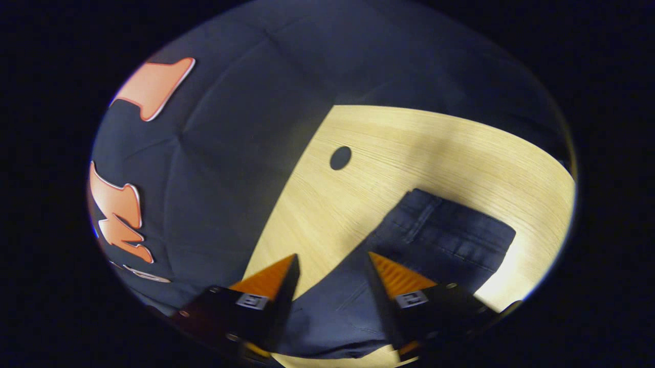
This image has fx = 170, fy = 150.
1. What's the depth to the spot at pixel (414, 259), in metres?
0.151 metres
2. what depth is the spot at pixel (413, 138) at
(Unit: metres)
0.223 metres
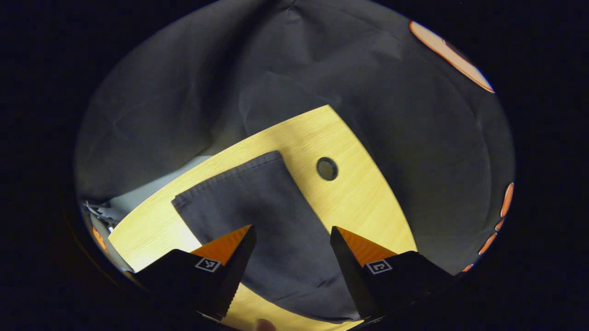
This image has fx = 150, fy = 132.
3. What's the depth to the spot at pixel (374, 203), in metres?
0.346 metres
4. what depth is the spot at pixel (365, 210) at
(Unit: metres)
0.328 metres
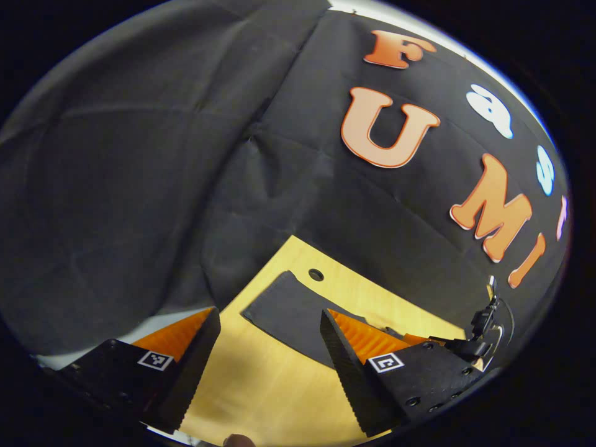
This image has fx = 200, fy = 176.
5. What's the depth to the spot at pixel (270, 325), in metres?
0.359 metres
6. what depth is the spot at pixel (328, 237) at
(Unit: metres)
0.792 metres
